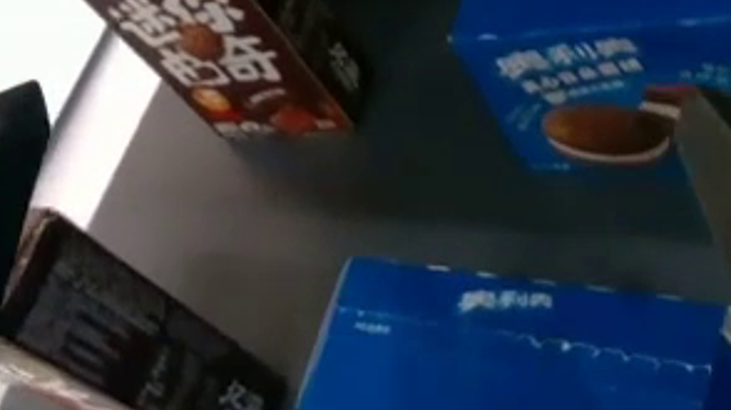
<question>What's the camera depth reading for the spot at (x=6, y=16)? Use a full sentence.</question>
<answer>From the look of it, the spot at (x=6, y=16) is 68.7 in from the camera.</answer>
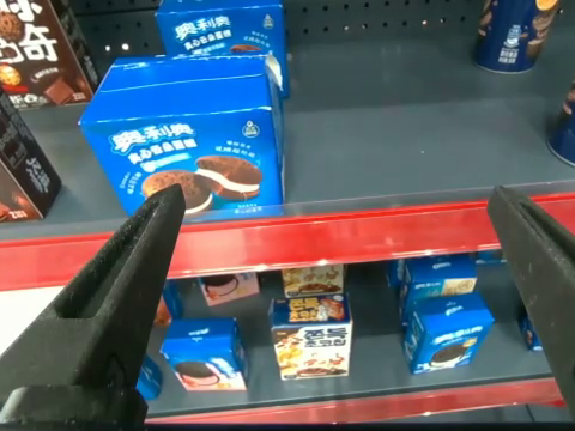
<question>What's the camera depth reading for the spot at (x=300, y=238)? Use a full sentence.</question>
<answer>From the look of it, the spot at (x=300, y=238) is 11.5 in from the camera.</answer>
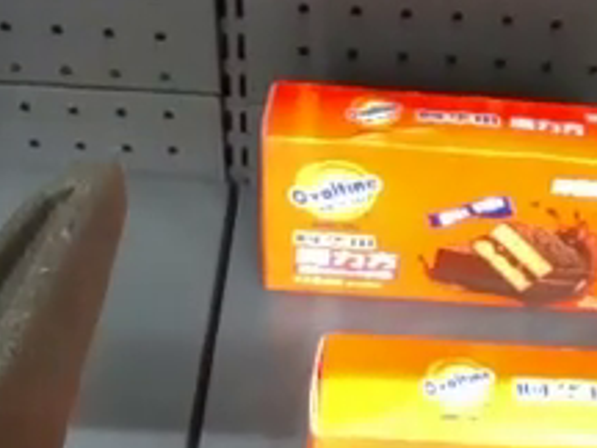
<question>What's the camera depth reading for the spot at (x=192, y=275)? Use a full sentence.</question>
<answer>From the look of it, the spot at (x=192, y=275) is 18.6 in from the camera.</answer>
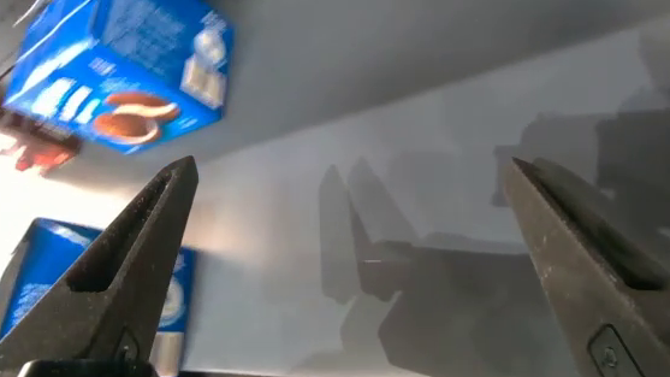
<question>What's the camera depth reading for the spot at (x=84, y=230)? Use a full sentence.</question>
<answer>From the look of it, the spot at (x=84, y=230) is 7.1 in from the camera.</answer>
